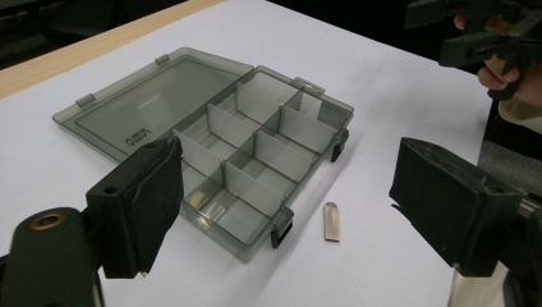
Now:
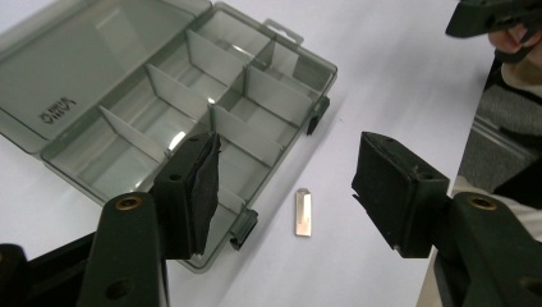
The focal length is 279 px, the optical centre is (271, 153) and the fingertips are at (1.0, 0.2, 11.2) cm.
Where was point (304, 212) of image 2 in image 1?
[333, 221]
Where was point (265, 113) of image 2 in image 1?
[296, 145]
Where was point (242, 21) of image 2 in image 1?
[277, 78]
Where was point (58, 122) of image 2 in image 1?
[137, 144]
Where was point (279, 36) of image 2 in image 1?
[306, 87]
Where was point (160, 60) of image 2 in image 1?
[216, 103]
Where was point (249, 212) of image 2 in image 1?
[286, 211]
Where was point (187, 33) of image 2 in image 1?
[236, 85]
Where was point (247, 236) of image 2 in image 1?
[287, 231]
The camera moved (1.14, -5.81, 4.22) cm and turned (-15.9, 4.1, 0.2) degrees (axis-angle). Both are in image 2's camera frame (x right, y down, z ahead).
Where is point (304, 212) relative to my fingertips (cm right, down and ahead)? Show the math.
In image 1: (333, 221)
Lens distortion: small
Corrected for the turn = (333, 221) rotated by (15.9, -4.1, -0.2) degrees = (311, 142)
Shift in y = 142 - 212 = -70 px
Pixels from centre = 142 - 153 = -11 px
Depth = (focal length × move down - pixels from centre × move ahead) / shift = (279 × (-5.81) - (-11) × 4.22) / (-70) = (-1620.99 - (-46.42)) / (-70) = -1574.57 / (-70) = 22.5 cm
Right of the camera = (x - centre x) × depth / focal length = (304 - 271) × 22.5 / 279 = 2.7 cm
Down from the camera = (y - centre y) × depth / focal length = (212 - 153) × 22.5 / 279 = 4.8 cm
Offset = (right, down, depth) - fingertips = (2.7, 4.8, 22.5) - (1.0, 0.2, 11.2) = (1.7, 4.6, 11.3) cm
Is that point where the fingertips would close? no
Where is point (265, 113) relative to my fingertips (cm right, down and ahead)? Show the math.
In image 1: (296, 145)
Lens distortion: small
Corrected for the turn = (296, 145) rotated by (15.9, -4.1, -0.2) degrees = (276, 65)
Shift in y = 65 - 113 = -48 px
Pixels from centre = 65 - 153 = -88 px
Depth = (focal length × move down - pixels from centre × move ahead) / shift = (279 × (-5.81) - (-88) × 4.22) / (-48) = (-1620.99 - (-371.36)) / (-48) = -1249.63 / (-48) = 26.0 cm
Right of the camera = (x - centre x) × depth / focal length = (265 - 271) × 26.0 / 279 = -0.6 cm
Down from the camera = (y - centre y) × depth / focal length = (113 - 153) × 26.0 / 279 = -3.7 cm
Offset = (right, down, depth) - fingertips = (-0.6, -3.7, 26.0) - (1.0, 0.2, 11.2) = (-1.6, -3.9, 14.8) cm
Is that point where the fingertips would close? no
